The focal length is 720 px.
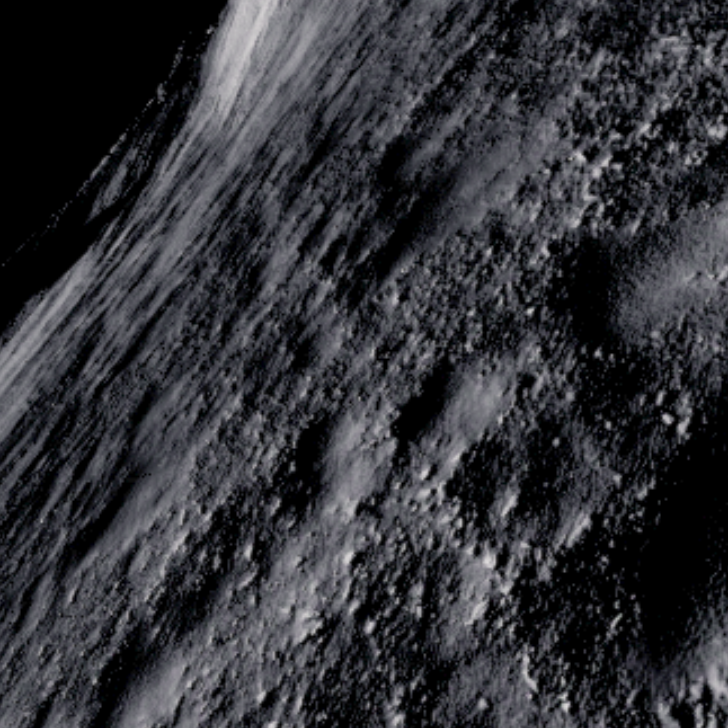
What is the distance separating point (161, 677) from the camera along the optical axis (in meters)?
4.61

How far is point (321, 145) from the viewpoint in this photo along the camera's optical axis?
10454 mm

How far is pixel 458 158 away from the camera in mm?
6927

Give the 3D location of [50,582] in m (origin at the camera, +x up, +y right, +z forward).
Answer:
(-2.32, -3.32, 7.06)

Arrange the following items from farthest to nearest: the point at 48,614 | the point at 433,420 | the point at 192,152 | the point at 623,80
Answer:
the point at 192,152 → the point at 48,614 → the point at 623,80 → the point at 433,420

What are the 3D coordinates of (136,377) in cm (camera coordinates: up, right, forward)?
(-20, -322, 971)

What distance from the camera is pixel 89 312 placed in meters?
16.9

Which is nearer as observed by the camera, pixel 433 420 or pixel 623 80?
pixel 433 420

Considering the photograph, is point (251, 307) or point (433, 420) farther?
point (251, 307)

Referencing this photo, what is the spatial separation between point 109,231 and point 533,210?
90.7 ft

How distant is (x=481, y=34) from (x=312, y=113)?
13.1 feet

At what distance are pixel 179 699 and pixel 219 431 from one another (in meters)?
2.75

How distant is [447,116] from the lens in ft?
25.7

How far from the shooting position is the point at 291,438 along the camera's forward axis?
560 cm

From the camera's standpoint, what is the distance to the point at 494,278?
5.17m

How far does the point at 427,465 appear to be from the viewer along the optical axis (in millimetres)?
4274

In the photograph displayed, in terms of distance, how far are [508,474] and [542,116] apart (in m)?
3.66

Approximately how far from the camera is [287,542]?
4.69m

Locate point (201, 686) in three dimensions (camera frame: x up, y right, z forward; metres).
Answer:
(-2.01, -1.02, 4.26)

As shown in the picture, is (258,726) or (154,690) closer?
(258,726)

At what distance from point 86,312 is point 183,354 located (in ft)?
31.8

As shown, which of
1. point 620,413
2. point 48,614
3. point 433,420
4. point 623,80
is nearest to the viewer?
point 620,413

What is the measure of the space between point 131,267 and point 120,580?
11.7 metres
